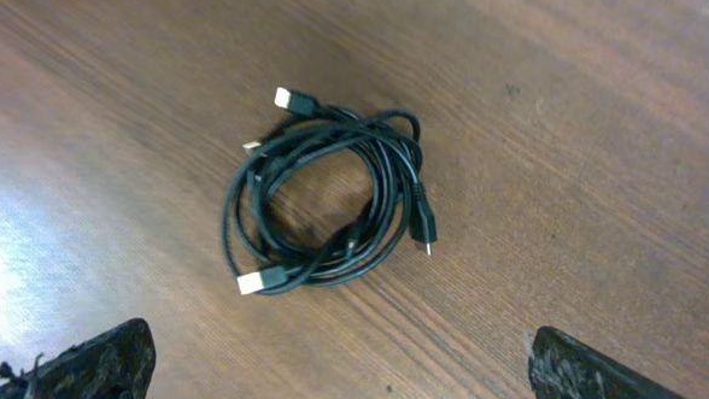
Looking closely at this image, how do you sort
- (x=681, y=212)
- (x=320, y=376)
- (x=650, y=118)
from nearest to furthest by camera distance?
(x=320, y=376)
(x=681, y=212)
(x=650, y=118)

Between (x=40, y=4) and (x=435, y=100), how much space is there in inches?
14.61

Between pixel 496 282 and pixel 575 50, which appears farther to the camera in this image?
pixel 575 50

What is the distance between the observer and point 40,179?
307mm

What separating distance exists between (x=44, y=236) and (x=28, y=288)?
39 mm

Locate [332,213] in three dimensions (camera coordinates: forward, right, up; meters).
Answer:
(0.301, -0.017, -0.011)

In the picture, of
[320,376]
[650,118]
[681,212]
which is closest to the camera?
[320,376]

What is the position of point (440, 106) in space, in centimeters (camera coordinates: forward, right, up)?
(32.7, 7.1, 7.7)

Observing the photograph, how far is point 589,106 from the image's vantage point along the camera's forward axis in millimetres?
328

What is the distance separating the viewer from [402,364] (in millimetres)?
273

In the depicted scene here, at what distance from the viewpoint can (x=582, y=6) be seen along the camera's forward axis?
35.4 cm

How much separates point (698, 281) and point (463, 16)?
0.914 feet

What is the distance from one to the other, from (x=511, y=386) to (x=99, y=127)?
0.375m

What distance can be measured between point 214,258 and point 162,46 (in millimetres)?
197

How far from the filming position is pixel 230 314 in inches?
11.06

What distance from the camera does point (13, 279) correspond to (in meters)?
0.286

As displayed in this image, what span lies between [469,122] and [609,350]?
195 mm

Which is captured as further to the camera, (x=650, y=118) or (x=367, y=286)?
(x=650, y=118)

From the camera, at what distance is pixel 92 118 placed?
321 mm

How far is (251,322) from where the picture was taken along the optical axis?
0.279 metres

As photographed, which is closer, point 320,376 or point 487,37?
point 320,376

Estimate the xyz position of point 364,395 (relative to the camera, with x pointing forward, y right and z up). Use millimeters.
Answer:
(267, 7, -135)

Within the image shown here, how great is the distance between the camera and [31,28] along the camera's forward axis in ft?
1.128
